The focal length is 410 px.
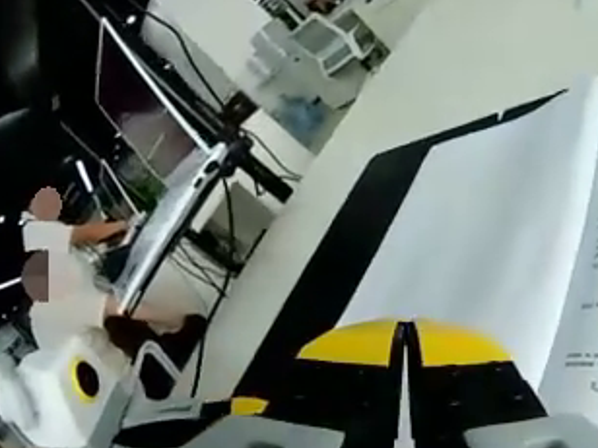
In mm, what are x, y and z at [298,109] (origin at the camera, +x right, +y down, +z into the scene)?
(-26, -1100, 3874)

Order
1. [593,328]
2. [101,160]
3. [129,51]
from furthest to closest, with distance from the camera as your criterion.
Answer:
[101,160], [129,51], [593,328]

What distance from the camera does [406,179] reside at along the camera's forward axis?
362 millimetres

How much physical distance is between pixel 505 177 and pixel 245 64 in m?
4.270

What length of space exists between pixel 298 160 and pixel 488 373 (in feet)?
6.687

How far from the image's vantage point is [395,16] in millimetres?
2406

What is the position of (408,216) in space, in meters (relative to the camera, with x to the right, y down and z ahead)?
(0.087, -0.005, 0.321)

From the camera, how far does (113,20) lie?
46.4 cm

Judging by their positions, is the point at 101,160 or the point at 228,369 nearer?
the point at 228,369

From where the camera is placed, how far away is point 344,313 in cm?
30.9

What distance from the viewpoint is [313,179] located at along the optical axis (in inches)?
23.42

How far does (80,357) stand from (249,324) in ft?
0.802

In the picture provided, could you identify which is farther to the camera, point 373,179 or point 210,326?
point 210,326

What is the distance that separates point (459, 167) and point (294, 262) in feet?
0.729

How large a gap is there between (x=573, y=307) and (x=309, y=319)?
0.236 meters

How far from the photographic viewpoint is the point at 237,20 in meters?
4.141

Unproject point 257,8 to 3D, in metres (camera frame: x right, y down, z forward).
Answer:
(-0.577, -2.412, 4.237)

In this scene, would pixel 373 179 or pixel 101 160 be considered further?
pixel 101 160

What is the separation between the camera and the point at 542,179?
8.07 inches

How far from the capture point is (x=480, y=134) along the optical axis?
30.1 centimetres

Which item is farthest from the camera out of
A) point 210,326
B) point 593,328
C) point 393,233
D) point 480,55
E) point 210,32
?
point 210,32

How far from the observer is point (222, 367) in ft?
1.423

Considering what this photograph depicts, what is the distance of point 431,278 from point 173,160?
0.517 m
